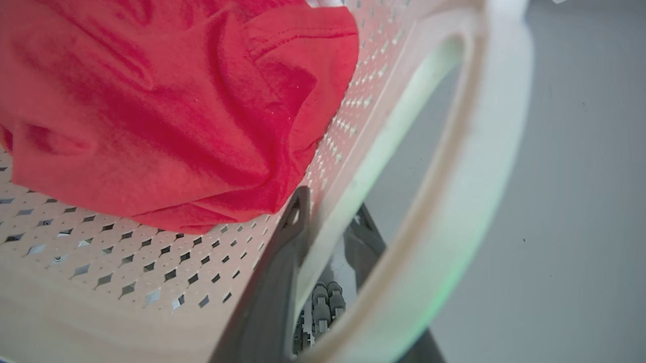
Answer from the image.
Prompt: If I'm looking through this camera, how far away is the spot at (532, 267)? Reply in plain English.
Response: It's roughly 307 millimeters from the lens.

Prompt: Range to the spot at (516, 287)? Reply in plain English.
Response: About 307 millimeters.

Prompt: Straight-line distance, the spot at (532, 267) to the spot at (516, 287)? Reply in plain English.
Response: About 32 millimeters.

